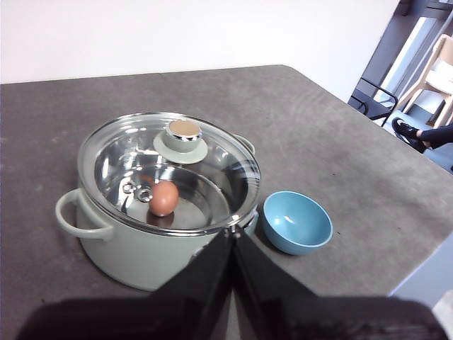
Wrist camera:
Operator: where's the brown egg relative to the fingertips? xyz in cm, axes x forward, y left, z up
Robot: (33.8, 9.9, -1.4)
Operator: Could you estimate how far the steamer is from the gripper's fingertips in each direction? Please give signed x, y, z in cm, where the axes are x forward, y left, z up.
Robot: (22.4, 9.9, -6.0)
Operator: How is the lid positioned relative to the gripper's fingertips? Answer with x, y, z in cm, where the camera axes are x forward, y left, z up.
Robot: (39.8, 10.0, 2.6)
